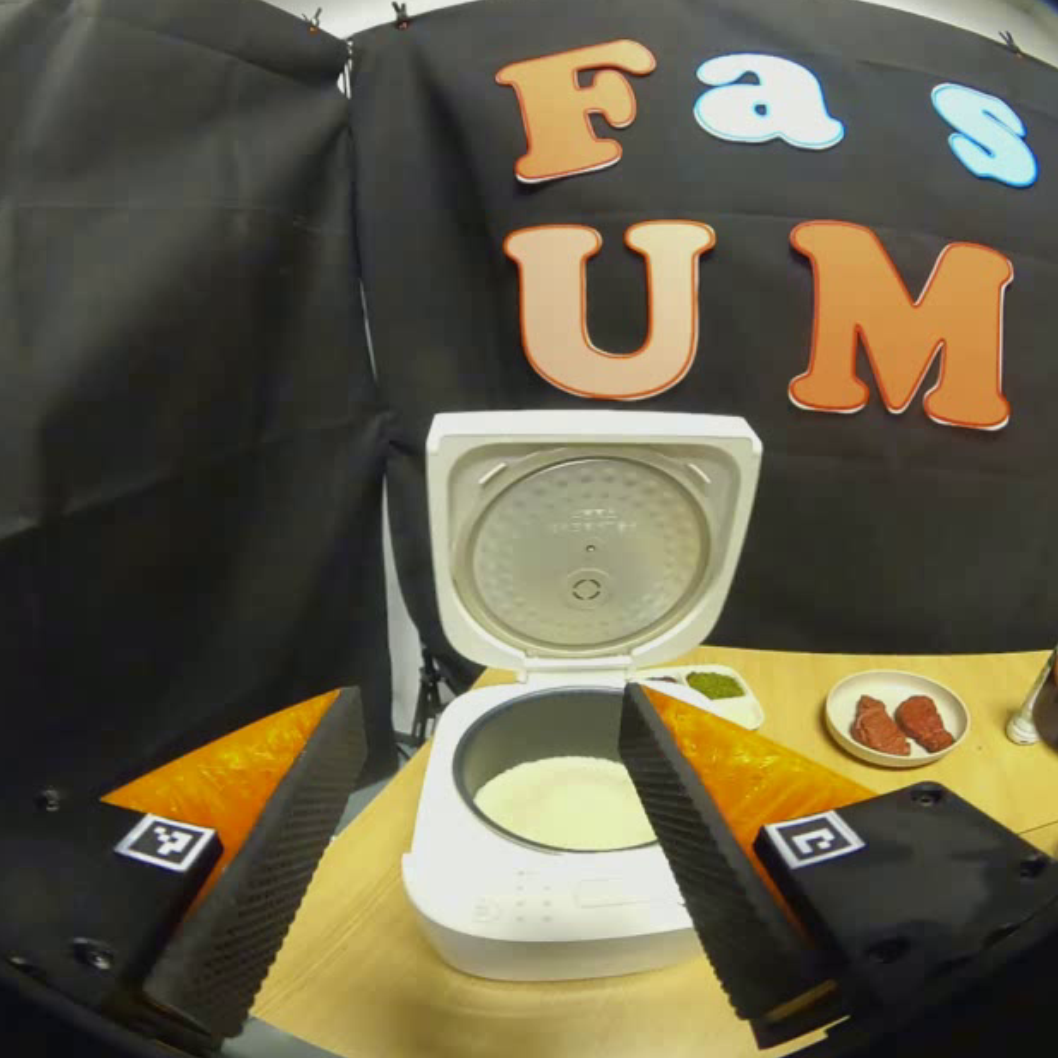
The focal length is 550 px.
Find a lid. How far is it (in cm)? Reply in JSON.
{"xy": [589, 498], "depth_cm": 37.6}
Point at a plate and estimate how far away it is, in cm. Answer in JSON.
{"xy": [885, 686], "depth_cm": 52.5}
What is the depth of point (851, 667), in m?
0.620
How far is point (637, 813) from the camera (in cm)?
36.4
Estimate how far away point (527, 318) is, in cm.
84.9
